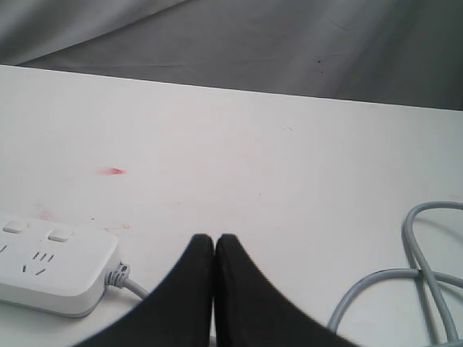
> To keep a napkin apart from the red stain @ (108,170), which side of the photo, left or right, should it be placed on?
right
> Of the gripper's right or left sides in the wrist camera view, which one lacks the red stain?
right
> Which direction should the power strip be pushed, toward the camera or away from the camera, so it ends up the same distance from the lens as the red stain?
away from the camera
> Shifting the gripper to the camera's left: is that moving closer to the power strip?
yes
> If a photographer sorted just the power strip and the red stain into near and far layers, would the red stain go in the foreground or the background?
the background
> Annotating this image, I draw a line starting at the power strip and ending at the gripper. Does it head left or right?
right
